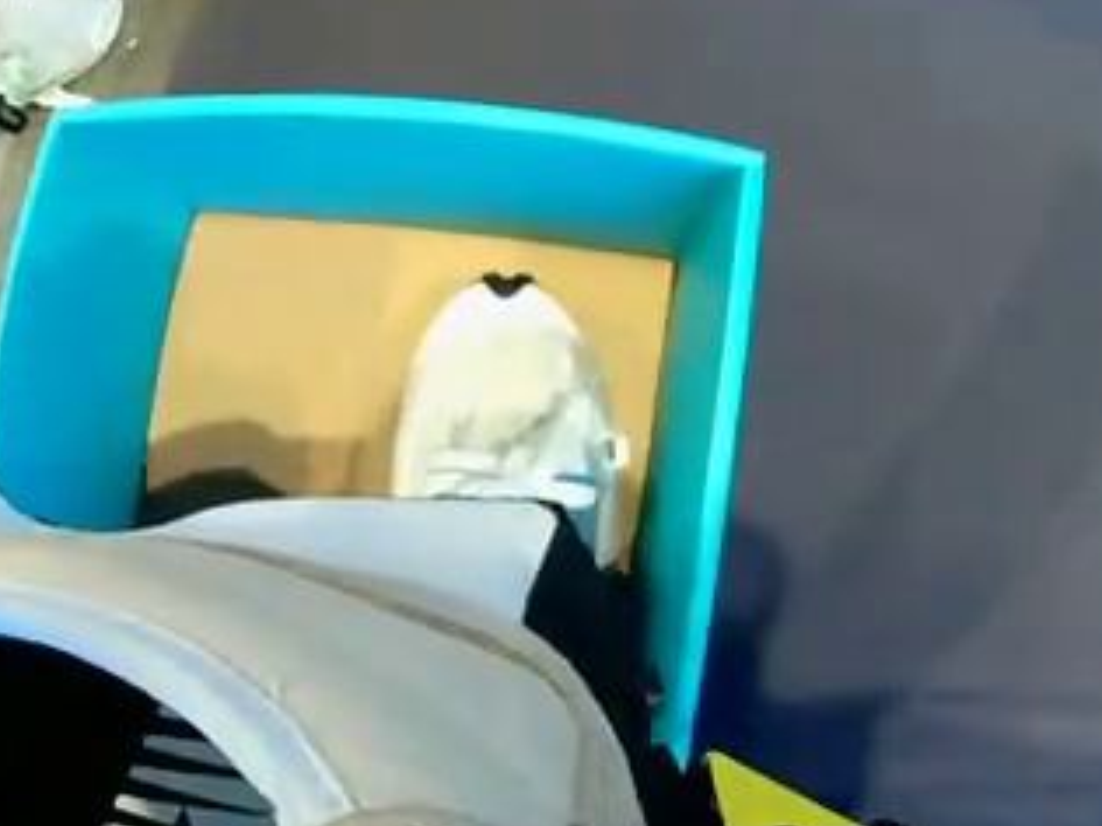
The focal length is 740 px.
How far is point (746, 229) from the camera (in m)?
0.248
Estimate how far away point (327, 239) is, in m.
0.358
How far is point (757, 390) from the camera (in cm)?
39.5
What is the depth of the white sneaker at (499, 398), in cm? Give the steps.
Actual size ≈ 9.8 cm
Edge pixels: (411, 368), (623, 440)
Size in pixels = √((623 − 411)² + (440 − 368)²) = 224 px
Depth = focal length × actual size ÷ size in pixels = 740 × 9.8 ÷ 224 = 32.4 cm
